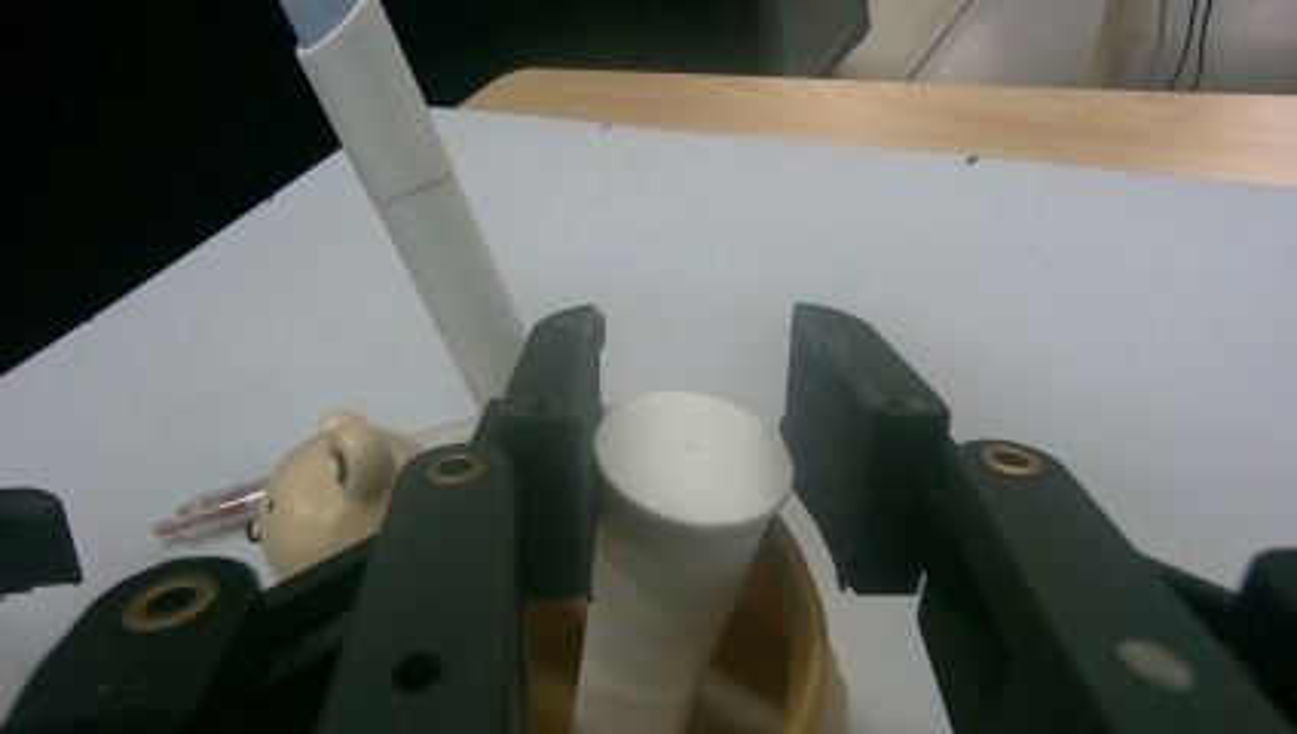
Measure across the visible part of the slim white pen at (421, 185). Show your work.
Actual size: about 1.2 cm
Endpoints: (376, 206), (454, 171)
Apparent size = sqrt((454 - 376)^2 + (206 - 171)^2) = 85 px
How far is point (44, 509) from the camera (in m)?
0.150
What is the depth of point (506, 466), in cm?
6.9
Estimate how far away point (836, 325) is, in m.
0.095
